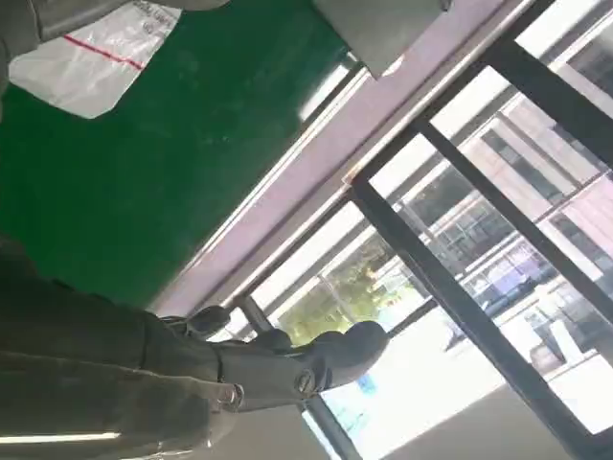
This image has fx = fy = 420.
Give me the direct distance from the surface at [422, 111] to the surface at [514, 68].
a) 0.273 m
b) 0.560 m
b
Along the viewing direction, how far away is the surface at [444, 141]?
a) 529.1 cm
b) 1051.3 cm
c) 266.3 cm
c
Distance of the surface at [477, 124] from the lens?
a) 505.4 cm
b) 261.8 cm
b
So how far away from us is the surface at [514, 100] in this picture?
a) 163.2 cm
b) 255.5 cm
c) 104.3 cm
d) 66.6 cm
b
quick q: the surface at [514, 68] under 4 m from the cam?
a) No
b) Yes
b
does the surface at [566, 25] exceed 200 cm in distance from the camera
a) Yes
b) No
a
